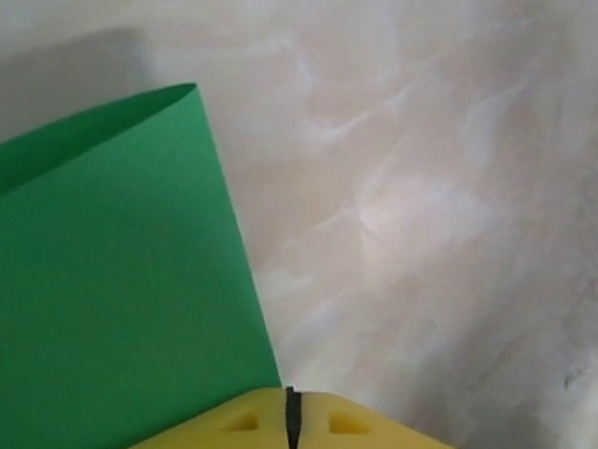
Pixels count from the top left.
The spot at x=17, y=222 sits 6.7 cm from the camera.
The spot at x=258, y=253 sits 9.3 cm from the camera.
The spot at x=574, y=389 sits 19.5 cm from the camera.
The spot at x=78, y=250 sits 7.1 cm from the camera.
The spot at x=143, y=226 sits 7.4 cm from the camera.
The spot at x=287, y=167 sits 9.2 cm from the camera.
